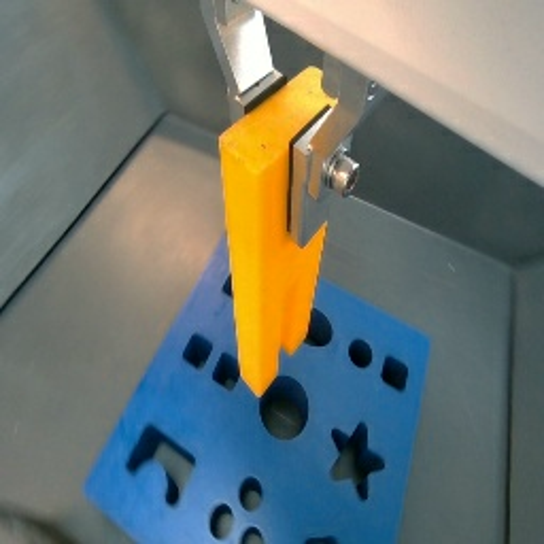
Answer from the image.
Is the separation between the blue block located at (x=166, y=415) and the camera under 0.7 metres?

Yes.

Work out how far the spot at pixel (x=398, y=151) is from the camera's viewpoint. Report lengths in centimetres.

Somewhere near 41.5 centimetres.

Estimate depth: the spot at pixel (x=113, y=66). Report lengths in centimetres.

Roughly 48.9 centimetres from the viewpoint.

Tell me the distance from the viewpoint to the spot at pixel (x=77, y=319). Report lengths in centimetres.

Maybe 37.5 centimetres.

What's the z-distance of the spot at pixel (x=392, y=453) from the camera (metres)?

Maybe 0.271 metres.

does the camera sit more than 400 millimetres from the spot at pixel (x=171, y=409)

No.

